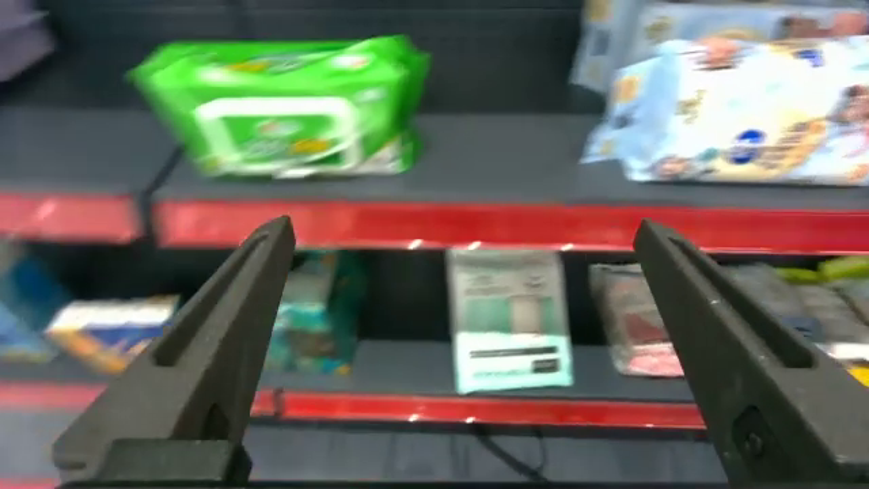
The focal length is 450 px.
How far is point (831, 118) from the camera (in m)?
0.332
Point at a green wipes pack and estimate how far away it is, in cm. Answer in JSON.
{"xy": [279, 109], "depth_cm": 33.9}
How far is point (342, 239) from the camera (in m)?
0.396
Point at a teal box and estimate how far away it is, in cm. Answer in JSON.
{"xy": [312, 347], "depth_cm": 62.8}
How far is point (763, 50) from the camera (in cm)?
33.5
